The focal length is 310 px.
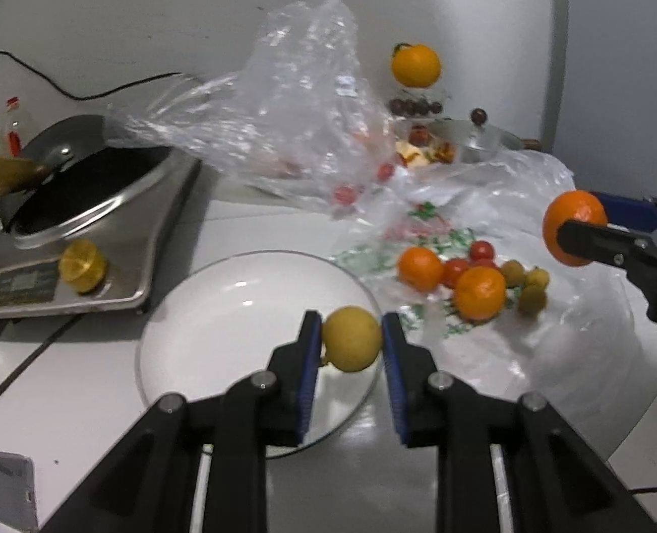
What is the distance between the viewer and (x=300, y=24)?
0.268 metres

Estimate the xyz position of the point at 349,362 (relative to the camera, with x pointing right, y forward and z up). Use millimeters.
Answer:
(8, 115, -37)

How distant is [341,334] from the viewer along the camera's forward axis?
0.115 meters

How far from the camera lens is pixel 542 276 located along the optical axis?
0.759 ft

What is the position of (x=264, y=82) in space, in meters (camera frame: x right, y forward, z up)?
(-0.069, 0.274, 0.188)

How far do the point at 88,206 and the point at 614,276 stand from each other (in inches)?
22.85

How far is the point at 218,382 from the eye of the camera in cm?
19.8

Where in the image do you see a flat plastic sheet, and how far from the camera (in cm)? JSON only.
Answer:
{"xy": [578, 323], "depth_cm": 21.1}

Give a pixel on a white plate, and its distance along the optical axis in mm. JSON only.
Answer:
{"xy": [190, 323], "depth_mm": 233}

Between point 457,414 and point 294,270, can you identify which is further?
point 294,270

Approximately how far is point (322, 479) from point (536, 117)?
104.5 cm

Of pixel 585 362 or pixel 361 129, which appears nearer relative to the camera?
pixel 585 362

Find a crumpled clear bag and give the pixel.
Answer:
(301,111)

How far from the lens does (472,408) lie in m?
0.064

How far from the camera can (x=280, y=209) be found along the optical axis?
39.1 centimetres

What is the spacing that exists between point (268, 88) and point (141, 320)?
0.863ft

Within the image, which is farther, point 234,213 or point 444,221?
point 234,213

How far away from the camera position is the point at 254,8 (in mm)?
426

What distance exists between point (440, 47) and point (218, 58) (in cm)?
49.5

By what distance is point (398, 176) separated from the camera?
290 mm

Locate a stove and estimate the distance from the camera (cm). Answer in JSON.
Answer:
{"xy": [99, 232], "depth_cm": 22.7}
